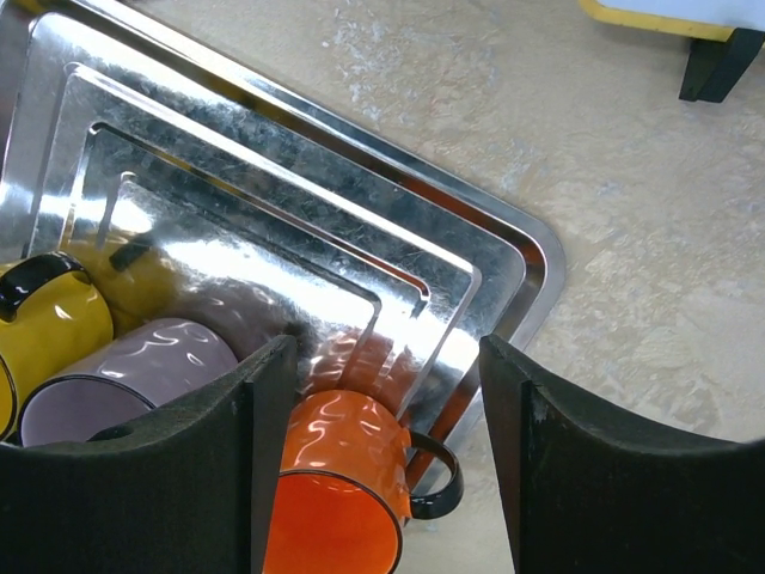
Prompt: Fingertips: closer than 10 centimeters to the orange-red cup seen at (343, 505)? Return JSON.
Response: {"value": false}

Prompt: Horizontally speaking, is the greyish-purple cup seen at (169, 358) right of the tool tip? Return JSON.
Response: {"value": false}

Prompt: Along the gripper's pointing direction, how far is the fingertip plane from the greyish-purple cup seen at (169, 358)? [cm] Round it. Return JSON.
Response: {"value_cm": 5}

